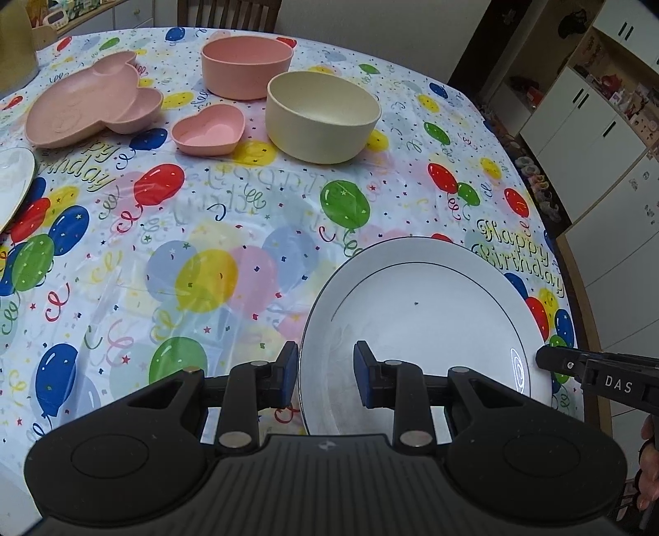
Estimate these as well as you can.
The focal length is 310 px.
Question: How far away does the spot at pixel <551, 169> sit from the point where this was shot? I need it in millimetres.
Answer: About 1713 mm from the camera.

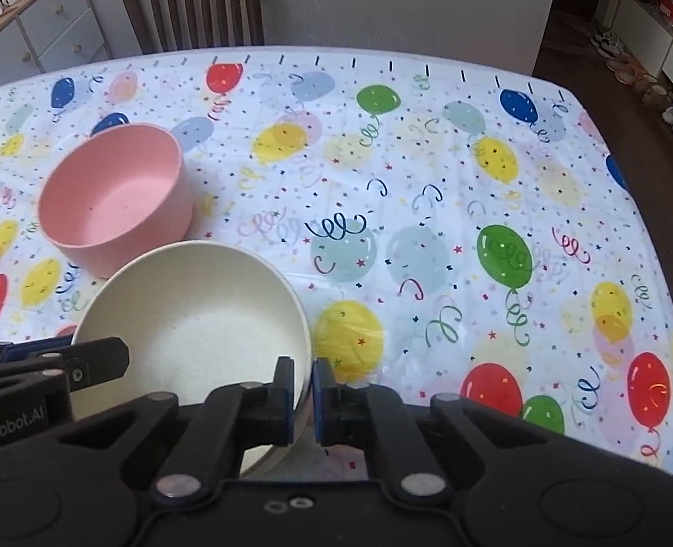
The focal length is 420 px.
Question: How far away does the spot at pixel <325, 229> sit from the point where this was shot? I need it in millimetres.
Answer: About 283 mm from the camera.

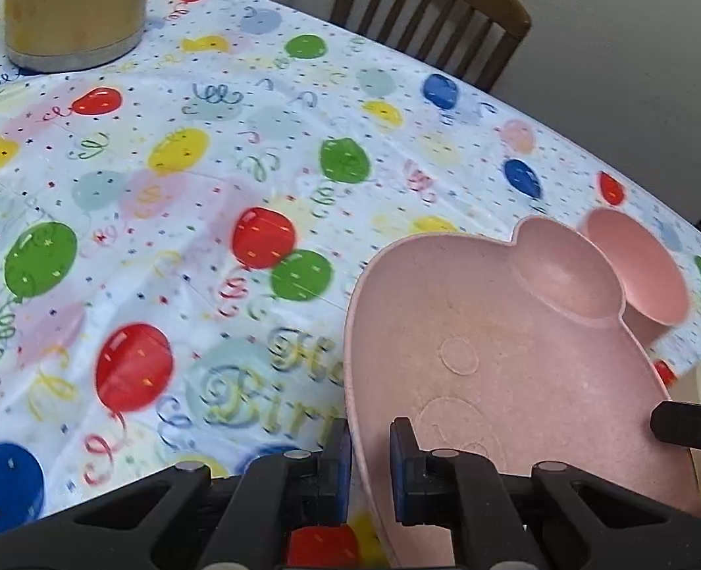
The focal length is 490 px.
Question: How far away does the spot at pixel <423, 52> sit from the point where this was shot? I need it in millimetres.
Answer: About 1055 mm from the camera.

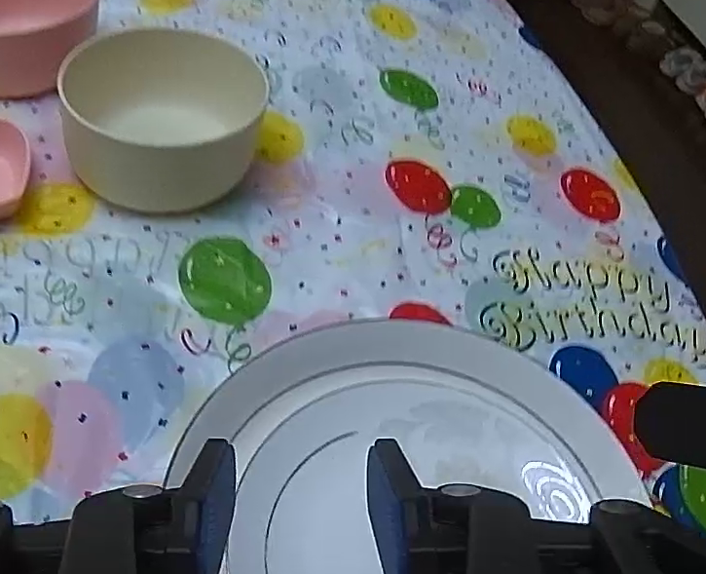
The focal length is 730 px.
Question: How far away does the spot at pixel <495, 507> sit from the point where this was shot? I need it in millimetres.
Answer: About 101 mm from the camera.

